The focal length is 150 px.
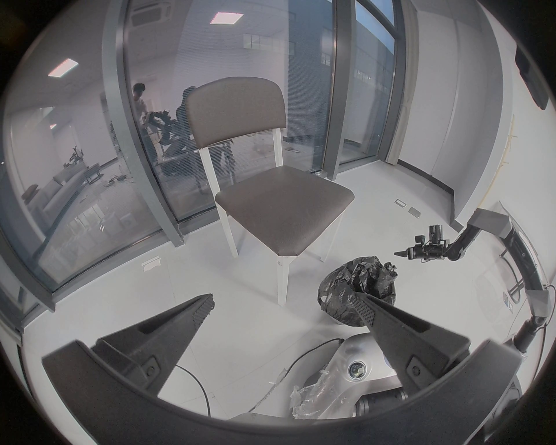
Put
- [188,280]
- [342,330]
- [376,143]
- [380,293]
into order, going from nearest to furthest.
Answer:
1. [380,293]
2. [342,330]
3. [188,280]
4. [376,143]

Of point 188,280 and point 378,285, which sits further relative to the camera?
point 188,280

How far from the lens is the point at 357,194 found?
131.7 cm

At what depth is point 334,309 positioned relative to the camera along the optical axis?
1.394ft

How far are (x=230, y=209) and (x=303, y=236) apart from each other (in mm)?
234

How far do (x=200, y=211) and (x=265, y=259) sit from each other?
1.936ft

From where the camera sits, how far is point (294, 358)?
0.467 metres

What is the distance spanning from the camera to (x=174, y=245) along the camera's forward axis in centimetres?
81.3

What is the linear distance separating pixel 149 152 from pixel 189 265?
2.181 feet

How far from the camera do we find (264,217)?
400mm

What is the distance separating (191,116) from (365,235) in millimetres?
1105

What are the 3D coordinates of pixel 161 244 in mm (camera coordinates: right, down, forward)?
(-783, 139, 852)

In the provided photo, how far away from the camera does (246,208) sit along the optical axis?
0.428 m

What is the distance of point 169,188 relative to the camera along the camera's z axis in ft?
2.577

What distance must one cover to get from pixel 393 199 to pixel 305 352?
59.85 inches

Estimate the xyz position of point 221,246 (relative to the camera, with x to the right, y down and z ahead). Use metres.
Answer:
(-0.337, 0.139, 0.869)

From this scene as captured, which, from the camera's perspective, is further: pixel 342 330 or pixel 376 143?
pixel 376 143

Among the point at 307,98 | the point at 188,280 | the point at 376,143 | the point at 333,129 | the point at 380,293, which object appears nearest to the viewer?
the point at 380,293

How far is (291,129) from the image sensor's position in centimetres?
104.0

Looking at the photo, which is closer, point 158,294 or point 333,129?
point 158,294

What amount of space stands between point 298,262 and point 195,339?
62.6cm

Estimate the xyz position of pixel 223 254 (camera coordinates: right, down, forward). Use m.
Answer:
(-0.307, 0.179, 0.828)

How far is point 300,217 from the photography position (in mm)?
395
